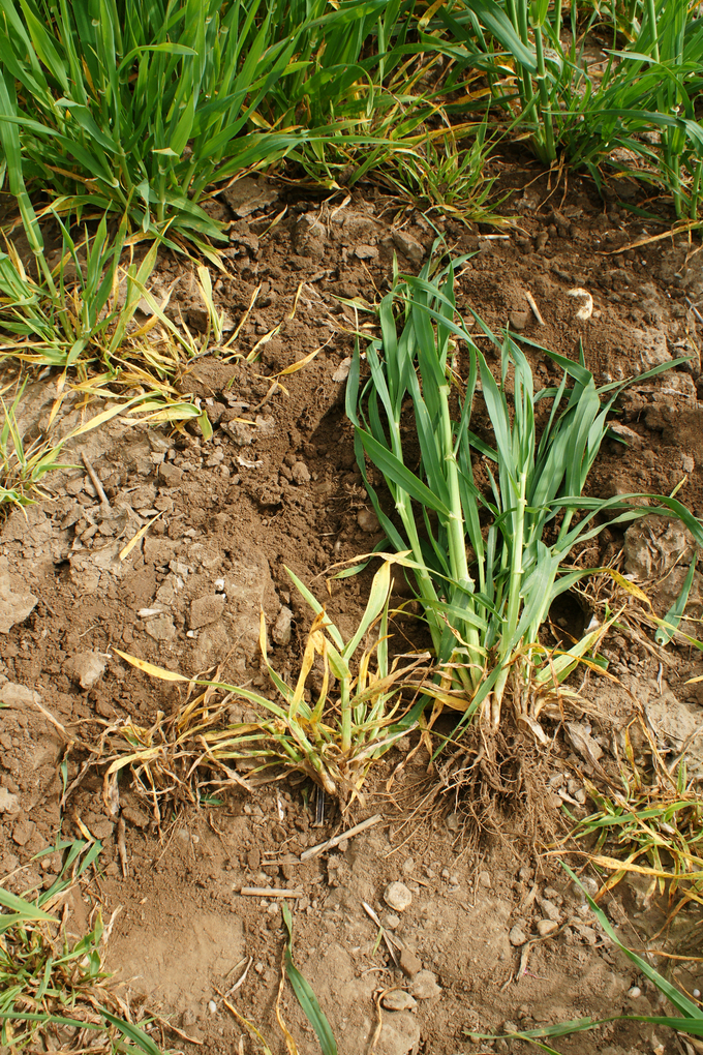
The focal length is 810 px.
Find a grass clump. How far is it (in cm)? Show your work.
Position in the image: (275, 722)
Endpoints: (108, 779), (424, 658)
Apparent span = sqrt((424 - 108)^2 + (779 - 658)^2) = 338 px
Physical span ≈ 20.5 cm
Distance from the camera = focal length * physical span / apparent span = 810 * 20.5 / 338 = 49.1 cm
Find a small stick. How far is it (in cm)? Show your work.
Position in the image: (339, 838)
Endpoints: (291, 862), (381, 815)
Apparent span = sqrt((381 - 291)^2 + (862 - 815)^2) = 102 px
Physical span ≈ 6.0 cm
Distance from the camera = focal length * physical span / apparent span = 810 * 6.0 / 102 = 47.6 cm
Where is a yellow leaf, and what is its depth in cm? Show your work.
Position in the image: (151, 668)
Endpoints: (113, 651), (186, 681)
Apparent span = sqrt((186 - 113)^2 + (681 - 651)^2) = 79 px
Physical span ≈ 4.9 cm
Distance from the camera = focal length * physical span / apparent span = 810 * 4.9 / 79 = 50.2 cm
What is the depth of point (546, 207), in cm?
64.7
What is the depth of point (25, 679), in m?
0.514
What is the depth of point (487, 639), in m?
0.496
